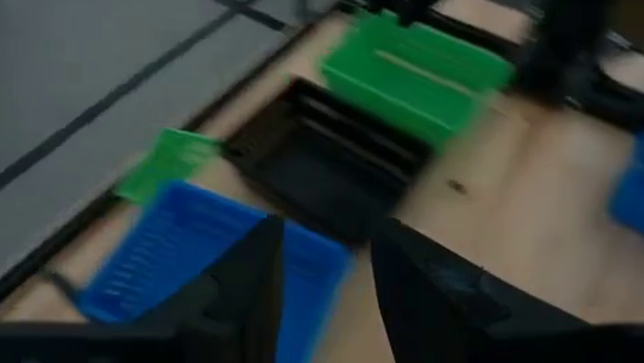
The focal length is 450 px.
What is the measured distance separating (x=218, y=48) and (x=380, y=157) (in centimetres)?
181.5

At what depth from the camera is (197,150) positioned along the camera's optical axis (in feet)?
1.98

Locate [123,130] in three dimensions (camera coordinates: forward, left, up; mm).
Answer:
(1751, 796, 204)

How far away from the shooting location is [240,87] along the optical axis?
2.281 feet

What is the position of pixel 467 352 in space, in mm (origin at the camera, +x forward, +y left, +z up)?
(65, -20, -24)

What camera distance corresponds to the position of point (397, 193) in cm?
39.3

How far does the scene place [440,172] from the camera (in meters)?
0.62

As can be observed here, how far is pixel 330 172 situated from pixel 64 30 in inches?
87.91

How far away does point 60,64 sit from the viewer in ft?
6.46

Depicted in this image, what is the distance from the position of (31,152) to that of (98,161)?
28.5 centimetres

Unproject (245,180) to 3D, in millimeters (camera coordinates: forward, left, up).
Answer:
(412, 71, 1)

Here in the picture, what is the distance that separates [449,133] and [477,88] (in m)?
0.10

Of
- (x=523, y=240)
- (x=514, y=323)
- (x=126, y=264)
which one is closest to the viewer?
(x=514, y=323)

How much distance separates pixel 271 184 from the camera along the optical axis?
1.251 ft

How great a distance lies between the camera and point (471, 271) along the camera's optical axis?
0.08 meters

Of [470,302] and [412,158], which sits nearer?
[470,302]

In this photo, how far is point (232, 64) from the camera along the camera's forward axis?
198.5 cm

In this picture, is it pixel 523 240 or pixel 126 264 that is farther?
pixel 523 240

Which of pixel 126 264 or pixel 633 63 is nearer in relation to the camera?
pixel 126 264

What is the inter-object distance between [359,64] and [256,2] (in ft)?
6.50

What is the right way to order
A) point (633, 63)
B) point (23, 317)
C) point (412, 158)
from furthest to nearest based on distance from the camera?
point (633, 63) → point (23, 317) → point (412, 158)

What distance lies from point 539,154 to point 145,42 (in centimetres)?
192.4

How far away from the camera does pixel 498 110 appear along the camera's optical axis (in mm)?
691
